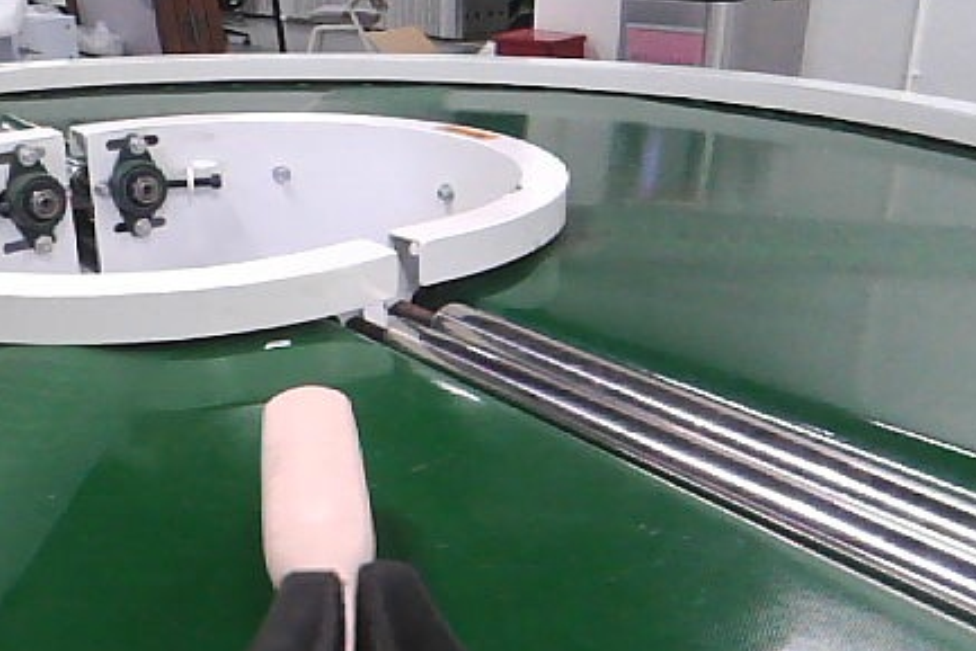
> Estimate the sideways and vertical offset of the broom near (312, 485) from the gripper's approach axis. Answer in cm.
left by 0.9; down by 11.3
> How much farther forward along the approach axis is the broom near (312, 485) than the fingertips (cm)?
25.7
